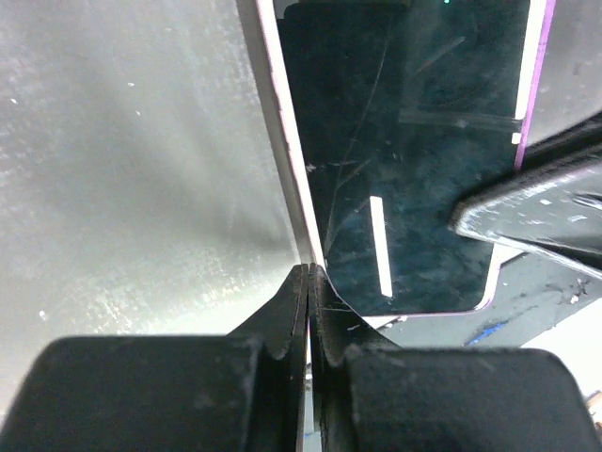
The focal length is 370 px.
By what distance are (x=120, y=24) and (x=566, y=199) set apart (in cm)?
13.7

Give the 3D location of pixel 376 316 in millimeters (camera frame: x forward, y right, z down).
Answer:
(170, 33, 42)

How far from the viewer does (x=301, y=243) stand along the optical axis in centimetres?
15.5

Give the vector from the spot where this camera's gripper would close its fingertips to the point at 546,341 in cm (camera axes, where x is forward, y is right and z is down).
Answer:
(17.8, 21.6, 8.4)

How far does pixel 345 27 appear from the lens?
0.10 meters

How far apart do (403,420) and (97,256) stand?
120mm

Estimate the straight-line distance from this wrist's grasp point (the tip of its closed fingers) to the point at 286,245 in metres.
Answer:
0.01

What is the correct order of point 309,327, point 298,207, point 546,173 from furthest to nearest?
point 298,207
point 546,173
point 309,327

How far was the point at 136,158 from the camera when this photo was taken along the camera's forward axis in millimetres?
110

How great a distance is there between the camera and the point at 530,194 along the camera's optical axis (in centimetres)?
11.6

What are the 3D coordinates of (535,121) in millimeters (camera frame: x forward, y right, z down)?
(176, 111, -50)

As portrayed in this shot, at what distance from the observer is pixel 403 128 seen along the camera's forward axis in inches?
4.65

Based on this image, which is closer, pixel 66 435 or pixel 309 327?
pixel 66 435

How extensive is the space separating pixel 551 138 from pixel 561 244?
0.04 m

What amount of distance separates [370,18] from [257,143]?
0.05 m

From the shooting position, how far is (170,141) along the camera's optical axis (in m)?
0.11

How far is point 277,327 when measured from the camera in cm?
8.4

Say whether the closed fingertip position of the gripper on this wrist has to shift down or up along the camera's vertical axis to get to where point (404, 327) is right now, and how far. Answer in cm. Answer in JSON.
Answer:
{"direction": "down", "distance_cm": 4.2}

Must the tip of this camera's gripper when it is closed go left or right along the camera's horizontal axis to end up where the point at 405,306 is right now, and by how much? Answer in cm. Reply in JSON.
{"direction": "right", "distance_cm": 4.4}

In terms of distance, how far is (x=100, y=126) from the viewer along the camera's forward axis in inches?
4.00

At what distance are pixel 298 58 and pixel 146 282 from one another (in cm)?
9.3

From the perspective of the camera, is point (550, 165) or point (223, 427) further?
point (550, 165)

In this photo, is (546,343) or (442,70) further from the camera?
(546,343)

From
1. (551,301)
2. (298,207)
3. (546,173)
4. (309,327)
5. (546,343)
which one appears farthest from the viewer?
(546,343)

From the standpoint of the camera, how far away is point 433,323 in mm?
234

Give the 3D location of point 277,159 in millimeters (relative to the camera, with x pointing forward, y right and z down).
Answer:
(130, -10, -24)

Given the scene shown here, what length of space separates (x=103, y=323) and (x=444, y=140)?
0.452 ft
